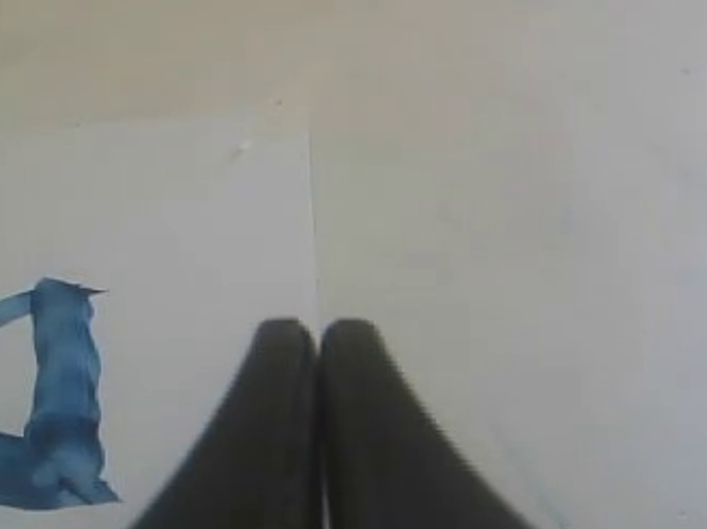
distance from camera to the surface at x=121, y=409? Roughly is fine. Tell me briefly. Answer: Roughly 321 millimeters from the viewpoint.
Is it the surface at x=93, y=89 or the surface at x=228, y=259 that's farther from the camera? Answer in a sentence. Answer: It would be the surface at x=93, y=89.
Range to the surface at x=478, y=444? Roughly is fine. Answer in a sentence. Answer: Its depth is about 309 millimeters.
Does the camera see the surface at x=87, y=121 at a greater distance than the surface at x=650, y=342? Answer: yes
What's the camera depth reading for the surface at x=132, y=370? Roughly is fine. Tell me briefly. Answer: Roughly 332 millimeters from the viewpoint.
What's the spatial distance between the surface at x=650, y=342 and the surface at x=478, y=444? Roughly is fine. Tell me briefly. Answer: Somewhere around 65 millimeters.
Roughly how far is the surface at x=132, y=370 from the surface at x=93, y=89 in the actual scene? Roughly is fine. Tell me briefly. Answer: 161 millimeters
